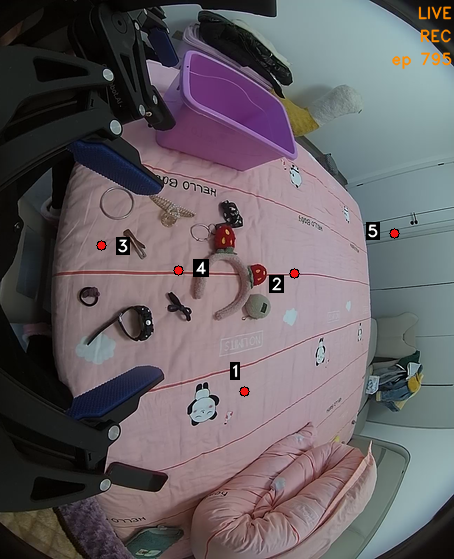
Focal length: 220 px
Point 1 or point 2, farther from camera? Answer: Point 2
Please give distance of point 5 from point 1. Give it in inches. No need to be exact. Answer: ~114 inches
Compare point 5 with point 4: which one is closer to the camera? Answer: Point 4
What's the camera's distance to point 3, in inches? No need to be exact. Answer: ~14 inches
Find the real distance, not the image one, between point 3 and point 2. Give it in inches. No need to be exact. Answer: ~24 inches
